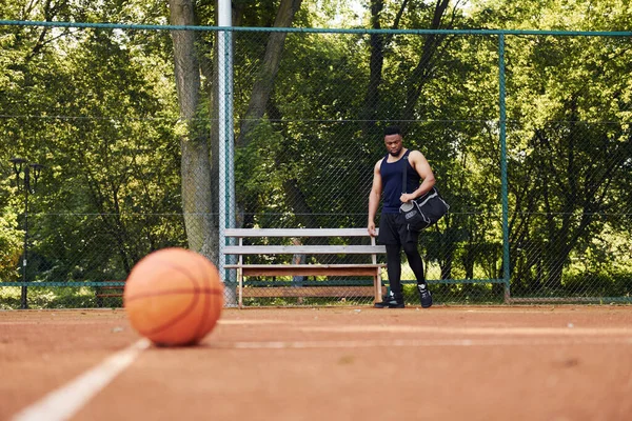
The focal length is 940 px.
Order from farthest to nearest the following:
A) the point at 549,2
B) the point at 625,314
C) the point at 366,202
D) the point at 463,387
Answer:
the point at 549,2 → the point at 366,202 → the point at 625,314 → the point at 463,387

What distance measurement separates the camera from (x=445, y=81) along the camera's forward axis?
1438 cm

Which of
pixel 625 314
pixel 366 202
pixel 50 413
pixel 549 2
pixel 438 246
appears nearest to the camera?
pixel 50 413

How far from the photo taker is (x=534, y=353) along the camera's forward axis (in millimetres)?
5160

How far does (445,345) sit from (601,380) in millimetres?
1822

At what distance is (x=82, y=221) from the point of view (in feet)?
49.7

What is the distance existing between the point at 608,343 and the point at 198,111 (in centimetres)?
827

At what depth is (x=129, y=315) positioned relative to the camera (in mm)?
5312

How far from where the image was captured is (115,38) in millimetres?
14820

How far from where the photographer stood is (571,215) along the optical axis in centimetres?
1568

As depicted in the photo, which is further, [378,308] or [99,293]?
[99,293]

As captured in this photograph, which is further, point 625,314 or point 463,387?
point 625,314

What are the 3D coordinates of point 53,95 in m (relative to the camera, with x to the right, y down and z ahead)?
(-4.13, -1.81, 14.77)

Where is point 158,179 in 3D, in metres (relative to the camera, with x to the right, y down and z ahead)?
(-2.45, -0.48, 14.61)

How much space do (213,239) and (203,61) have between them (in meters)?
2.93

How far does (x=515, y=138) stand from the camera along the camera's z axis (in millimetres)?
15922

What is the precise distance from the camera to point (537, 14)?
2486cm

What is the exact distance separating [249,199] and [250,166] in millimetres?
439

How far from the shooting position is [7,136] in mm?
13484

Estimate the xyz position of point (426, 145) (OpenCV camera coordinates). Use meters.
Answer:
(1.60, -0.94, 13.63)

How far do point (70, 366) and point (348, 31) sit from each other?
27.2 ft

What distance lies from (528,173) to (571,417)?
44.1 ft

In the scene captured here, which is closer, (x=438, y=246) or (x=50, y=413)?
(x=50, y=413)
